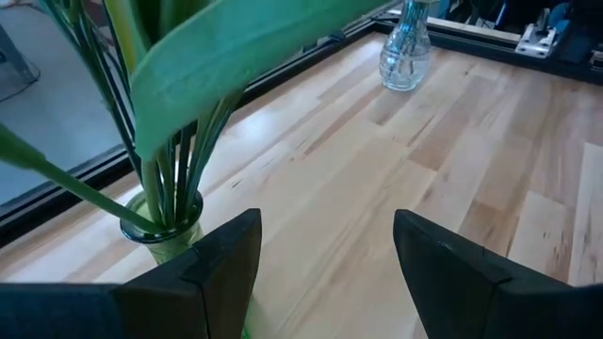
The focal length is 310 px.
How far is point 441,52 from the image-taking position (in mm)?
606

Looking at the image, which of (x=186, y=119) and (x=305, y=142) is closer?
(x=186, y=119)

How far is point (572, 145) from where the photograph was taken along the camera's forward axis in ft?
1.260

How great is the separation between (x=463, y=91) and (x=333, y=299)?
0.407 meters

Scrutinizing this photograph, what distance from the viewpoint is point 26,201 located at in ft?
0.961

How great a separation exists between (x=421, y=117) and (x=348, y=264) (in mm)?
263

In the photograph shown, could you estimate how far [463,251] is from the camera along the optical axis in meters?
0.073

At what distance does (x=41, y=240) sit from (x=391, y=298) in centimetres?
31.4

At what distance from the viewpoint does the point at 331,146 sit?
14.98 inches

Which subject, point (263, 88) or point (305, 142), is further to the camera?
point (263, 88)

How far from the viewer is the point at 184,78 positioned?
6.6 cm

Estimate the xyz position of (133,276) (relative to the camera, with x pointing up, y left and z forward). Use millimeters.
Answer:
(-87, 143, 254)

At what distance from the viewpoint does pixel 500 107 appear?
0.451 metres

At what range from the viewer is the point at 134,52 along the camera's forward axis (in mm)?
72

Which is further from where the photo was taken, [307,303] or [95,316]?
[307,303]

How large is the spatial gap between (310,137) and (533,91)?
15.19 inches

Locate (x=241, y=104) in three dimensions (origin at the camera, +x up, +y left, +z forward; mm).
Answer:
(99, 90, 443)

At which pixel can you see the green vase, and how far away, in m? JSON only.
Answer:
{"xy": [161, 231], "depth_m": 0.131}
